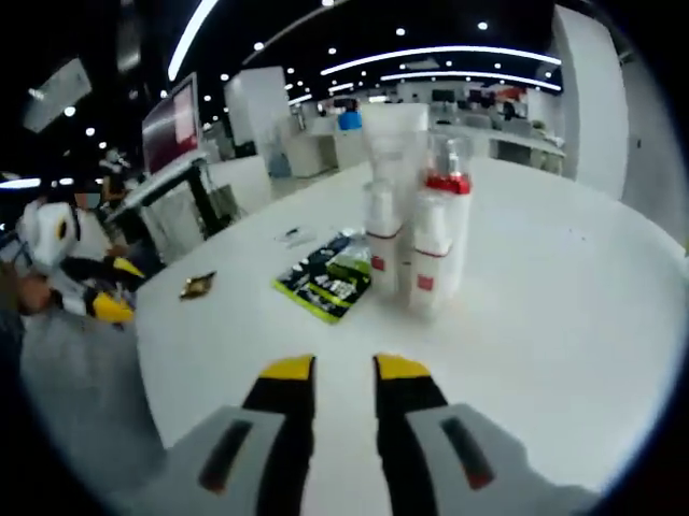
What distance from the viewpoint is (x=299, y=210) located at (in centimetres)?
49.1

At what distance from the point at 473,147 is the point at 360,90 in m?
4.561

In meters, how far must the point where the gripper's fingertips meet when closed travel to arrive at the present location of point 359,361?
0.065

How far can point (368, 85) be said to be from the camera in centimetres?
459.8

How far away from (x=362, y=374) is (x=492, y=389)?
0.370 ft

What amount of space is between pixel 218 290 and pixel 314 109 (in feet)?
19.422

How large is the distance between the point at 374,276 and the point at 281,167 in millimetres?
4598

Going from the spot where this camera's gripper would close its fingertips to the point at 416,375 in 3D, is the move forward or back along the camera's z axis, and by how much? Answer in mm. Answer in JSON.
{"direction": "back", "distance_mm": 43}

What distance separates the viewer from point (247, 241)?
41.0 centimetres

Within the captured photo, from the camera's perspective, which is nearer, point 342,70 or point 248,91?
point 248,91

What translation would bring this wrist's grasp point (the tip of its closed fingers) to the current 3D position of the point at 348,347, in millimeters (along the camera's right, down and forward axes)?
(-8, 28, 67)

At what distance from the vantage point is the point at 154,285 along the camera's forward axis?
338 mm

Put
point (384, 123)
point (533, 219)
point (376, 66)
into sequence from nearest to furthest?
point (384, 123) → point (533, 219) → point (376, 66)

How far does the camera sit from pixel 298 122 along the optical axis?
11.210 ft

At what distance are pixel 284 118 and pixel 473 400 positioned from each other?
421.3cm

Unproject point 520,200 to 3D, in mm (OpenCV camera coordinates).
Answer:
(394, -127, 382)

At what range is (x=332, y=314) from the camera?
22.7 centimetres

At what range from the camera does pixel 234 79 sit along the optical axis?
313.3 cm

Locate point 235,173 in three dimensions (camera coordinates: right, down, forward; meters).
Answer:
(-0.973, -0.739, 1.733)

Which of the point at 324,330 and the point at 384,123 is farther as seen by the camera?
the point at 324,330

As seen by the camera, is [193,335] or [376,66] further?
[376,66]

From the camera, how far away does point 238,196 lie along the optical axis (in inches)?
72.02

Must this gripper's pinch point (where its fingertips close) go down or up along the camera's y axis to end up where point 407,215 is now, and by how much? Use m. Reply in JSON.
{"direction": "up", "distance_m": 0.090}

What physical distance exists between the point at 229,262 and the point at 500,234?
0.450m

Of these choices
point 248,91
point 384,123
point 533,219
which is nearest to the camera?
point 384,123

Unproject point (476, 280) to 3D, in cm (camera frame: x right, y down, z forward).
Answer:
(15.4, 2.7, 23.2)

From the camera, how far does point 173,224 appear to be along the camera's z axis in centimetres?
135.5
